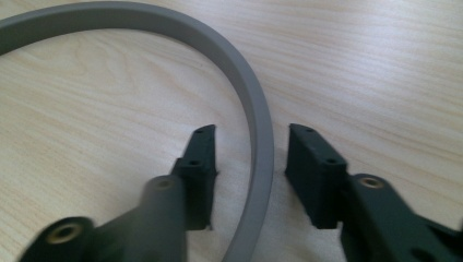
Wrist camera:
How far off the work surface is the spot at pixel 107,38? 0.0 cm
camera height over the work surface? 10.5 cm
